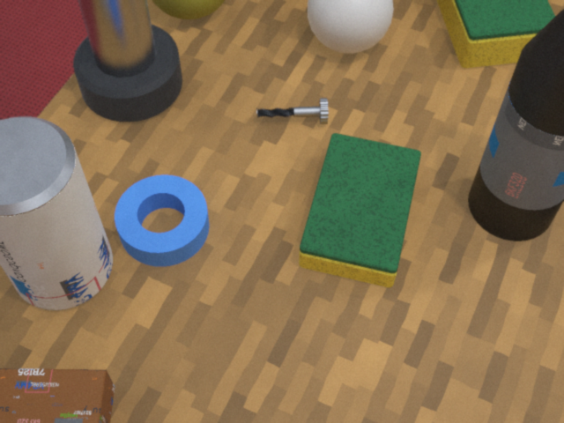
Point (381, 390) appears at a camera distance of 0.475 m.
Seen from the camera, the bolt at pixel (299, 112) lies at a depth of 0.577 m.
The camera sees point (248, 241) at a depth of 0.532 m.
